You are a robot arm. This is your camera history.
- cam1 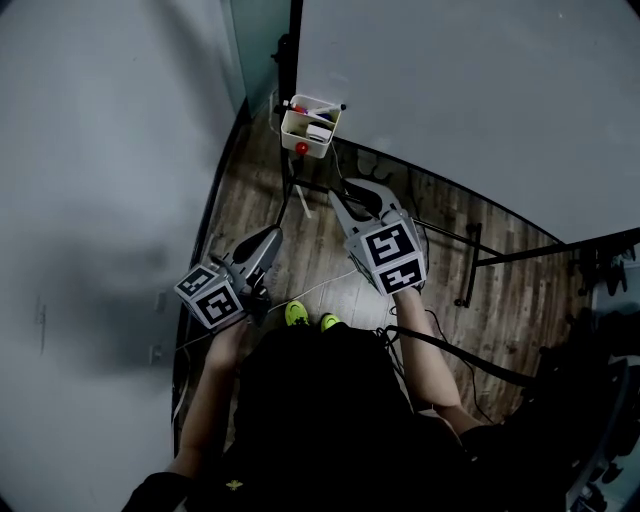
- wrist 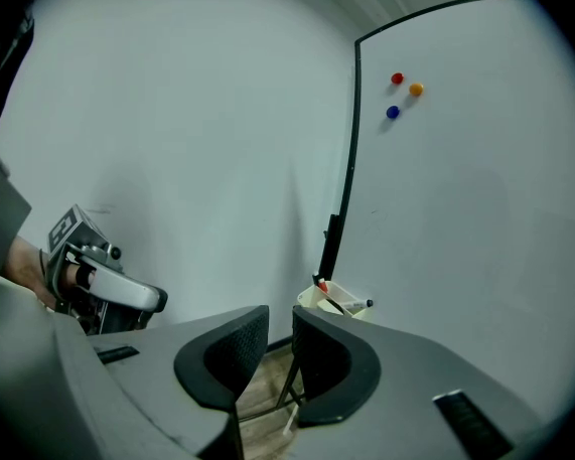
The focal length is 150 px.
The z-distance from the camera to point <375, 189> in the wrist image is 280 millimeters.
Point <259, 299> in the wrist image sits 847 millimeters from the camera.
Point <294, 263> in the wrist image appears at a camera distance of 944 millimeters.
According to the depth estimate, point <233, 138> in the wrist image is 572 millimeters from the camera.
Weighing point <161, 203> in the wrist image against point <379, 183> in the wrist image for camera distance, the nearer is point <379, 183> in the wrist image.
